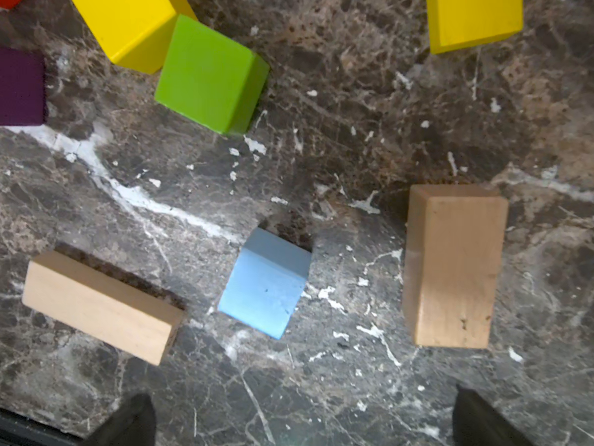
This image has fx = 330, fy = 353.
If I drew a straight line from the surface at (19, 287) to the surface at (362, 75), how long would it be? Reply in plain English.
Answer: Straight-line distance, the surface at (19, 287) to the surface at (362, 75): 207 mm.
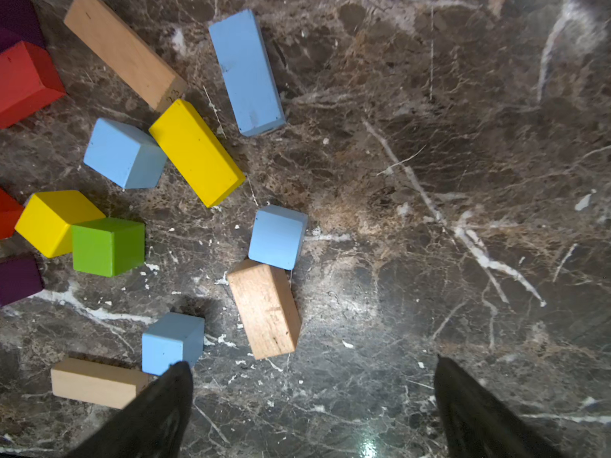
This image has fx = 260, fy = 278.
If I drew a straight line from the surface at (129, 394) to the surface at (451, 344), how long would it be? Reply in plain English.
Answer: Straight-line distance, the surface at (129, 394) to the surface at (451, 344): 257 mm.
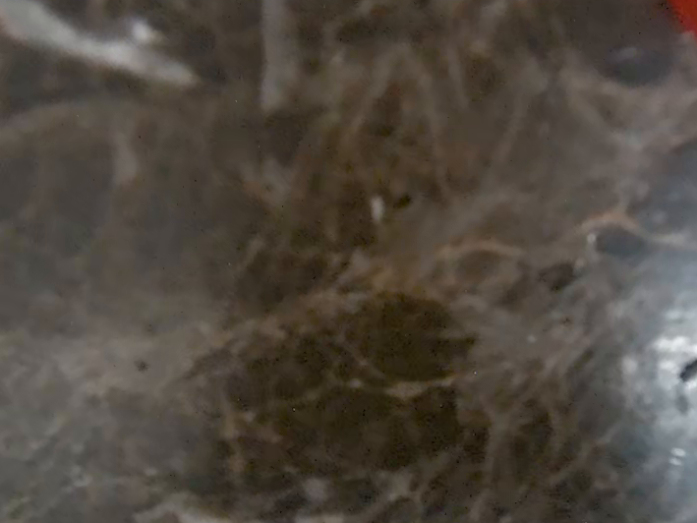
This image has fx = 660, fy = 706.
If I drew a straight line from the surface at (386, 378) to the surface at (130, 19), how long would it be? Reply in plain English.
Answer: Straight-line distance, the surface at (386, 378) to the surface at (130, 19): 43 mm.
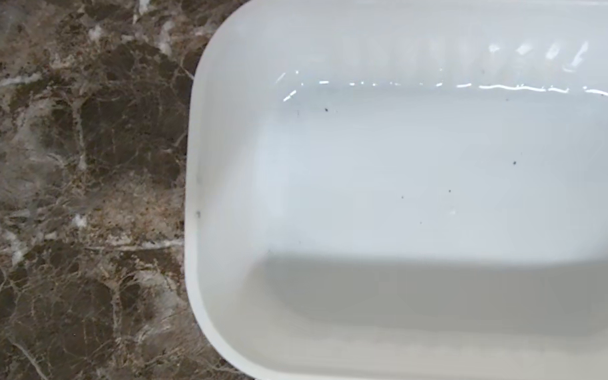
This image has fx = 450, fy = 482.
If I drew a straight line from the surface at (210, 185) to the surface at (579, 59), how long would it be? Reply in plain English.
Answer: Straight-line distance, the surface at (210, 185) to the surface at (579, 59): 191 mm.
